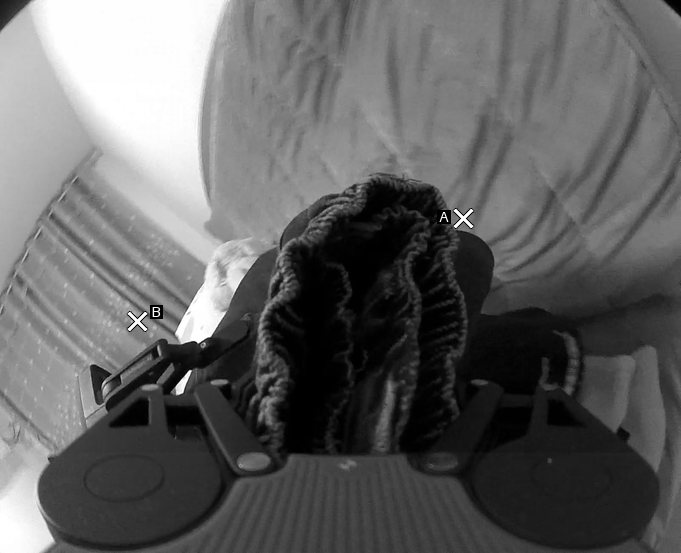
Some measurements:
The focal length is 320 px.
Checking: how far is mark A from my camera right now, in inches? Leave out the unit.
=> 12.4
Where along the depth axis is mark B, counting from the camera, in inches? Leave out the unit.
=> 87.2
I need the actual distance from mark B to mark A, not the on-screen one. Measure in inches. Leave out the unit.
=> 105.8
